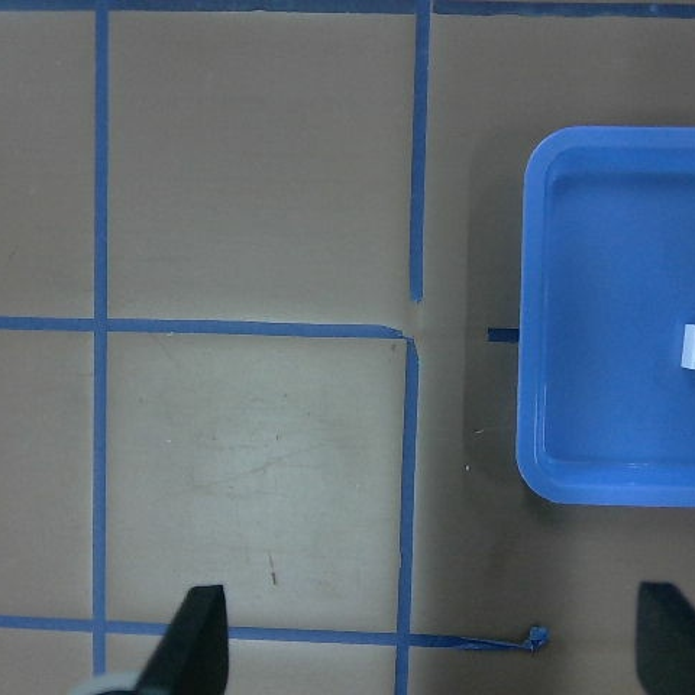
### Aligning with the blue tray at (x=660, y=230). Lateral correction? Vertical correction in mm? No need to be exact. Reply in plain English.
Needs 190 mm to the right and 107 mm up to point at the blue tray at (x=660, y=230).

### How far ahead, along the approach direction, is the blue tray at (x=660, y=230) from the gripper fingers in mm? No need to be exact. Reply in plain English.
Around 353 mm forward.

